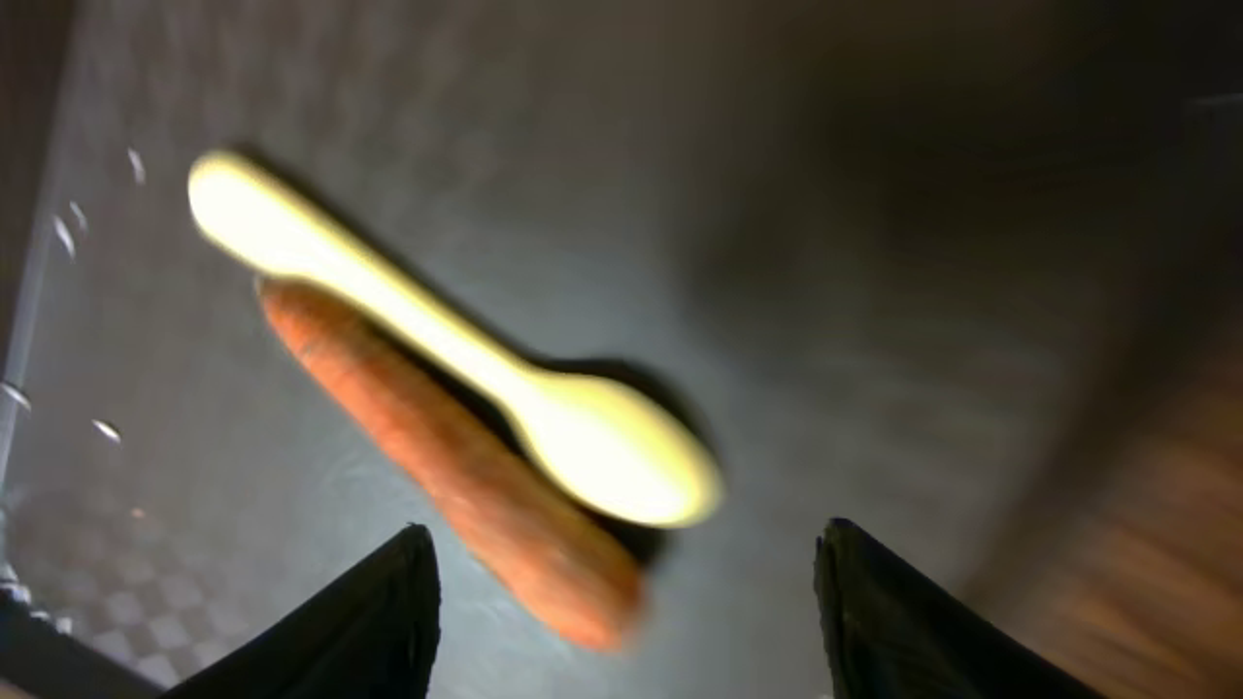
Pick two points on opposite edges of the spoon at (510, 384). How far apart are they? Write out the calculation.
Actual span ≈ 16.8 cm
Endpoints: (189, 183), (711, 509)
Span in the image = √((711 − 189)² + (509 − 183)²) = 615 px
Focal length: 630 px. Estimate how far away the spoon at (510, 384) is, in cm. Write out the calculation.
Depth = focal length × actual span ÷ span in the image = 630 × 16.8 ÷ 615 = 17.2 cm
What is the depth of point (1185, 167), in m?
0.135
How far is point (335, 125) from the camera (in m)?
0.163
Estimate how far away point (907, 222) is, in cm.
14.6
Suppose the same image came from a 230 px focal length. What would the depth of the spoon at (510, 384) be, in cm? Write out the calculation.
Depth = focal length × actual span ÷ span in the image = 230 × 16.8 ÷ 615 = 6.3 cm
